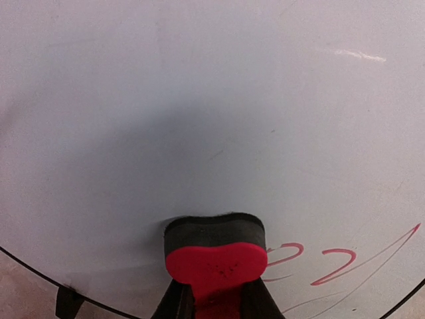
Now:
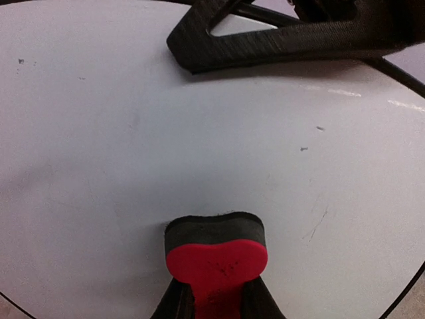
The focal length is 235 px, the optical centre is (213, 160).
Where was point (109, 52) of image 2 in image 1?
out of view
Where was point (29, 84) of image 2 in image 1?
out of view
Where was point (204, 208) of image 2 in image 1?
moved
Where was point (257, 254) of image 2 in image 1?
on the gripper
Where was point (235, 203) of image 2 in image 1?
moved
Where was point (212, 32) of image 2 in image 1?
moved
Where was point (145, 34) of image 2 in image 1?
out of view
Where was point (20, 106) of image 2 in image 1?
out of view
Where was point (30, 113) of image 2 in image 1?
out of view
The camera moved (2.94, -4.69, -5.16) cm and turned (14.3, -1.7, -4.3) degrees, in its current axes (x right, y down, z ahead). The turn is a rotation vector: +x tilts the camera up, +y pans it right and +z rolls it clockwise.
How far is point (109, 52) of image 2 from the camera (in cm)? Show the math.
Match in image 1: out of view, so can't triangulate
Depth by eye ≈ 8.5 cm
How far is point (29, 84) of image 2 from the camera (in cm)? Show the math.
Match in image 1: out of view, so can't triangulate
Depth by eye ≈ 9.0 cm
